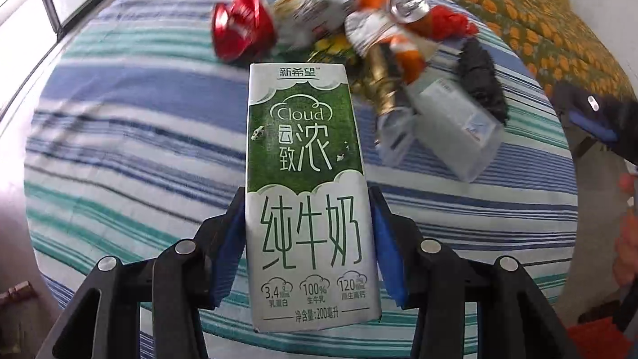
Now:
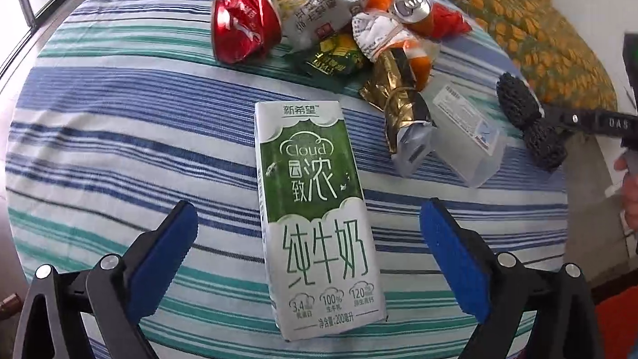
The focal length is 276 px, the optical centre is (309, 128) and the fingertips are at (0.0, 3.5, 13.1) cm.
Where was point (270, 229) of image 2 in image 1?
[248, 199]
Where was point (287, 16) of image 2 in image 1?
[285, 18]
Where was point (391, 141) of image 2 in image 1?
[377, 130]
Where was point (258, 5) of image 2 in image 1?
[254, 8]
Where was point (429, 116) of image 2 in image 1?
[410, 104]
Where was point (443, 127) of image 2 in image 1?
[431, 117]
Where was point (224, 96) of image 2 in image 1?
[223, 89]
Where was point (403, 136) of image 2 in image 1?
[384, 123]
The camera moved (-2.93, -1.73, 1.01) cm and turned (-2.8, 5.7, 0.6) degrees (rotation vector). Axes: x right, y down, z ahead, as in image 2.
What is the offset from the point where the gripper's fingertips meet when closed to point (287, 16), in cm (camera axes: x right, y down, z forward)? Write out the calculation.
In image 1: (285, 18)
Lens distortion: small
Corrected for the turn = (285, 18) rotated by (2.8, -5.7, -0.6) degrees = (255, 1)
Shift in x = 255 - 287 = -32 px
Pixels from centre = 255 - 309 = -54 px
Depth = (focal length * move right - pixels from centre * move ahead) / shift = (276 * (-2.93) - (-54) * 1.01) / (-32) = (-808.68 - (-54.54)) / (-32) = -754.14 / (-32) = 23.6 cm
Right of the camera: about -1.9 cm
Down from the camera: about -10.2 cm
From the fingertips = (right, down, depth) - fingertips = (-1.9, -10.2, 23.6) - (0.0, 3.5, 13.1) = (-1.9, -13.7, 10.5) cm
Is that point where the fingertips would close? no
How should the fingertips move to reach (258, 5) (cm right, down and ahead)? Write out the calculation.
In image 1: (254, 8)
Lens distortion: small
Corrected for the turn = (254, 8) rotated by (2.8, -5.7, -0.6) degrees = (222, -11)
Shift in x = 222 - 258 = -36 px
Pixels from centre = 222 - 309 = -87 px
Depth = (focal length * move right - pixels from centre * move ahead) / shift = (276 * (-2.93) - (-87) * 1.01) / (-36) = (-808.68 - (-87.87)) / (-36) = -720.81 / (-36) = 20.0 cm
Right of the camera: about -4.0 cm
Down from the camera: about -9.7 cm
From the fingertips = (right, down, depth) - fingertips = (-4.0, -9.7, 20.0) - (0.0, 3.5, 13.1) = (-4.0, -13.2, 6.9) cm
Is that point where the fingertips would close? no
